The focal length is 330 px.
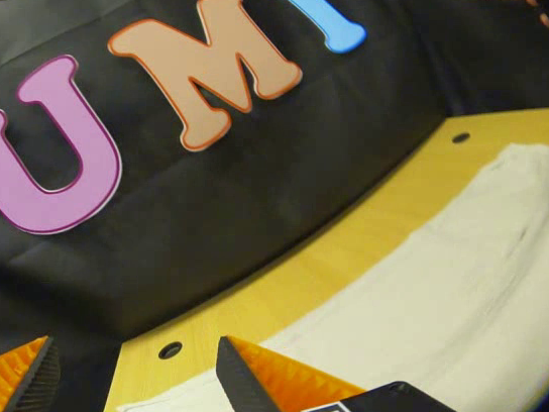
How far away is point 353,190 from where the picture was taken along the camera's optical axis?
2.382 feet

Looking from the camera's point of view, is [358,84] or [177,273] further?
[358,84]

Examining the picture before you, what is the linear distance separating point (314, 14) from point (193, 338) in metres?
0.826

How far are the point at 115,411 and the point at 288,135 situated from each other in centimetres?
64.5

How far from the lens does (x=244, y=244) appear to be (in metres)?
0.626

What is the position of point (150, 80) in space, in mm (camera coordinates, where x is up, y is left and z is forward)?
(249, 196, 488)

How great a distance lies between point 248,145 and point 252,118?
2.32 inches

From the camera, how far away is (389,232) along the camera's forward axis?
0.609 m

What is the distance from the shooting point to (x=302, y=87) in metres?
0.632

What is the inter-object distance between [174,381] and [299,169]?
1.620 ft

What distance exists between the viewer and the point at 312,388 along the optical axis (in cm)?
10.0

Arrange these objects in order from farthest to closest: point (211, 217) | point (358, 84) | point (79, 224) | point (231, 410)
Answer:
point (358, 84), point (211, 217), point (79, 224), point (231, 410)

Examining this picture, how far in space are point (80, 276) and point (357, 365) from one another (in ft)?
1.587

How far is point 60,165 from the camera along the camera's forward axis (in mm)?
439

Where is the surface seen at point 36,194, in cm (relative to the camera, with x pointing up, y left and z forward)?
(2.2, 38.6, 42.5)

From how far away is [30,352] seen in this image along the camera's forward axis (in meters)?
0.091

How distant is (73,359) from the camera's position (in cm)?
50.2

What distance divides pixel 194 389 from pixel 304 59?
2.341ft

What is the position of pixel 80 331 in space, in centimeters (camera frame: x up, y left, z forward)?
(-29.8, 36.2, 51.5)

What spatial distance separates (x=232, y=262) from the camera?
626 mm

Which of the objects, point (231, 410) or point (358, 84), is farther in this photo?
point (358, 84)

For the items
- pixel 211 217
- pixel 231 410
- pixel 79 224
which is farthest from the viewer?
pixel 211 217

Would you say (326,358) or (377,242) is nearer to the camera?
(326,358)
